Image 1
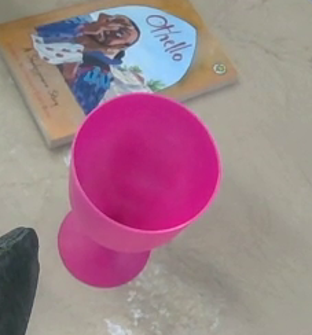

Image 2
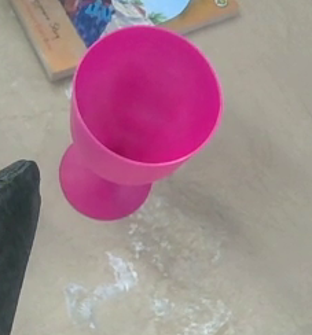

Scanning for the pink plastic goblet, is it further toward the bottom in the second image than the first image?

no

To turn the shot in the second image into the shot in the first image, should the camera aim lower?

no

